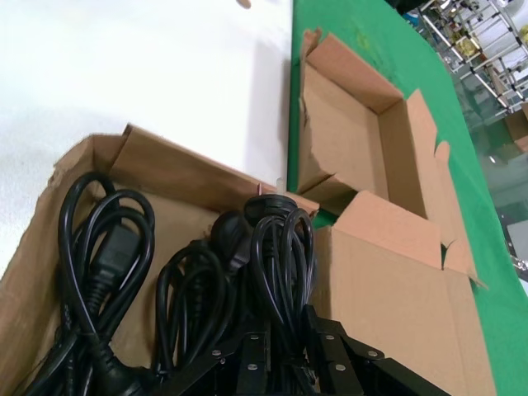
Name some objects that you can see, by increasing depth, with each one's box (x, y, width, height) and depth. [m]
- cardboard box: [0, 126, 259, 269]; 0.265 m
- cardboard box: [313, 191, 183, 205]; 0.317 m
- cardboard box: [298, 31, 184, 254]; 0.495 m

